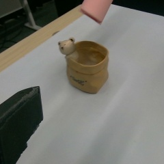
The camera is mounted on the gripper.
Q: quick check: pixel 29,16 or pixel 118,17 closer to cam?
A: Pixel 118,17.
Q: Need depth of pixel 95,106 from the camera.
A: 28.3 centimeters.
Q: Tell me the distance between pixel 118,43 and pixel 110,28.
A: 8.4 centimeters.
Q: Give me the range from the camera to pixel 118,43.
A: 40.7 centimeters.
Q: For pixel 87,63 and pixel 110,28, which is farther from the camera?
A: Pixel 110,28.
